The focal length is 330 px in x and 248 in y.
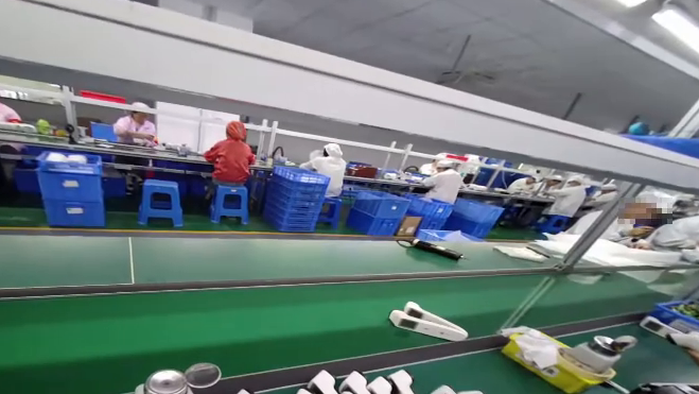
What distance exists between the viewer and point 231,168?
3345mm

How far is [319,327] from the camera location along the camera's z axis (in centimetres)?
59.5

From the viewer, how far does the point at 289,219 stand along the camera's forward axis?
3656mm

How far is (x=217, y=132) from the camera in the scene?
16.084 ft

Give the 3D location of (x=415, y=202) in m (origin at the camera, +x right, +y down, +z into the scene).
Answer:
(0.801, 0.135, 4.637)

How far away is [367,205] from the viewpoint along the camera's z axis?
4.078m

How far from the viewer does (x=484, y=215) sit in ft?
17.600

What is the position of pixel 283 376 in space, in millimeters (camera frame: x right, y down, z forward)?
(-84, 322, 386)

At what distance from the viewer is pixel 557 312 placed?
1.606m

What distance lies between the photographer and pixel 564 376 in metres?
0.576

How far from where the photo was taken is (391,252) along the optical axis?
1457 mm
